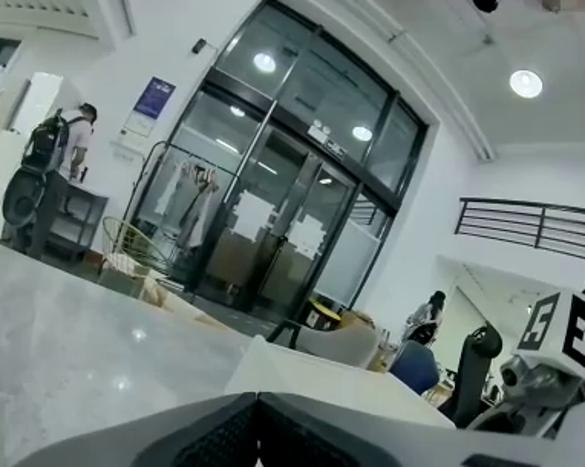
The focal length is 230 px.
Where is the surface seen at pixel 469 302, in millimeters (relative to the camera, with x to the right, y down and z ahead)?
(4634, 1554, 5214)

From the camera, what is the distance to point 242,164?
2920 mm

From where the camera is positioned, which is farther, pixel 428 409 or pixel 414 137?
pixel 414 137

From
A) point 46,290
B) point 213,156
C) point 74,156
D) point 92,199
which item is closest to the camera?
point 46,290

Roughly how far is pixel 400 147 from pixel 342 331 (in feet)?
13.37

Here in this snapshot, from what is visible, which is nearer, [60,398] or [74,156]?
[60,398]

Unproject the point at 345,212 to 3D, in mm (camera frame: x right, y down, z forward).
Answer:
(811, -338, 3627)

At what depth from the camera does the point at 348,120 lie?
3.67 metres

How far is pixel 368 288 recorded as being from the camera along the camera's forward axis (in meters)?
3.73

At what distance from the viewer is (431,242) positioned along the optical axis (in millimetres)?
4109

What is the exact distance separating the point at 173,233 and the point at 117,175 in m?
0.94

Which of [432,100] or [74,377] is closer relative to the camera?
[74,377]

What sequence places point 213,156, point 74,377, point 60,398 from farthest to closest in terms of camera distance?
point 213,156, point 74,377, point 60,398

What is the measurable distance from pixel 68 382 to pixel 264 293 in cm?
317.0

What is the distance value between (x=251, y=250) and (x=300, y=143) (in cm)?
164.8

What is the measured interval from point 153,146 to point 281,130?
1652mm

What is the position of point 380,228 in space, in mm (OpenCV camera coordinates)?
(1543, -109, 4069)

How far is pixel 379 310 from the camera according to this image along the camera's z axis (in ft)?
12.16

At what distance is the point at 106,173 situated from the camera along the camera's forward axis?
2024 mm

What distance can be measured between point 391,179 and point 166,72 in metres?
3.73

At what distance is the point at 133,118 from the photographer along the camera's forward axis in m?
2.11

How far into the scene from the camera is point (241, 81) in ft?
9.24

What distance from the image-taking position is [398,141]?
4149 mm
